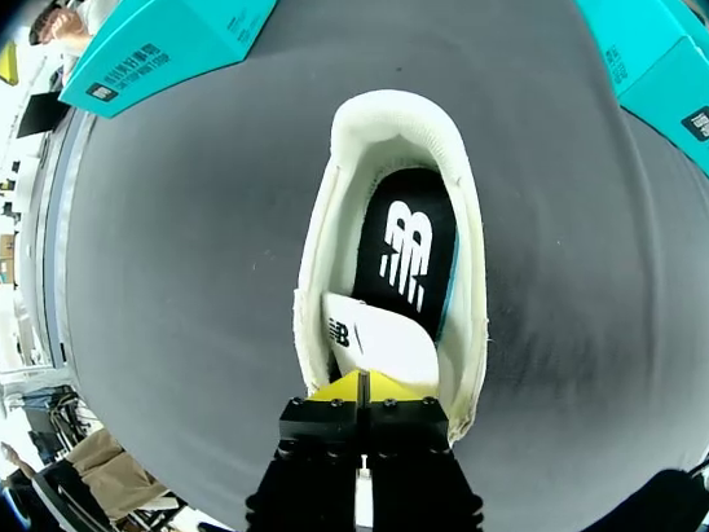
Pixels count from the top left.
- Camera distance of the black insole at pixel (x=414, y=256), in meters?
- Looks like 0.145 m.
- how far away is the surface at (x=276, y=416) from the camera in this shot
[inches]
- The surface at (x=276, y=416) sits about 8.4 in away.
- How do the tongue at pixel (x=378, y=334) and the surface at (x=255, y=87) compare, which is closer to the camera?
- The closer one is the tongue at pixel (x=378, y=334).
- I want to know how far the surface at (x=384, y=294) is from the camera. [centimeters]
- Close to 15.2 cm.
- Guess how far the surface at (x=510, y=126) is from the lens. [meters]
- The camera is 0.169 m from the surface at (x=510, y=126).
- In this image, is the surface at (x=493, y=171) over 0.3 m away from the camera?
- Nope
